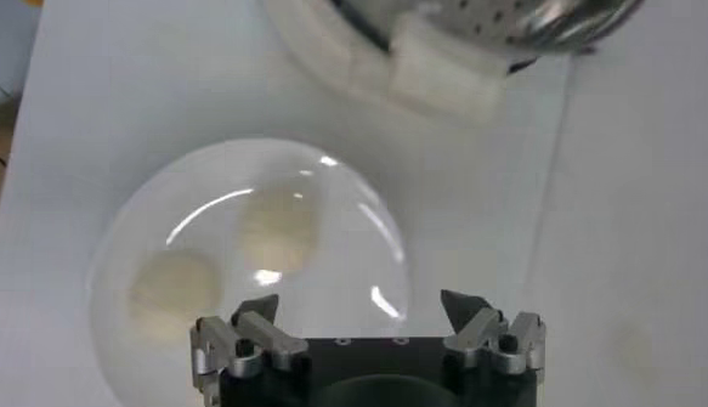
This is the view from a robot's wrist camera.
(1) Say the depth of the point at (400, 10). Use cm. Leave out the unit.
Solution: 26
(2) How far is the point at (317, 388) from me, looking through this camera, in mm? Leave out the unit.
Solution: 135
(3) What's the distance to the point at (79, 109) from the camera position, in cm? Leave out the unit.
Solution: 35
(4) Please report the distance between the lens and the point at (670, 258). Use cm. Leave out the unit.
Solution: 41
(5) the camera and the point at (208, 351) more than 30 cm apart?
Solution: no
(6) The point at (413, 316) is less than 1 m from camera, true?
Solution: yes
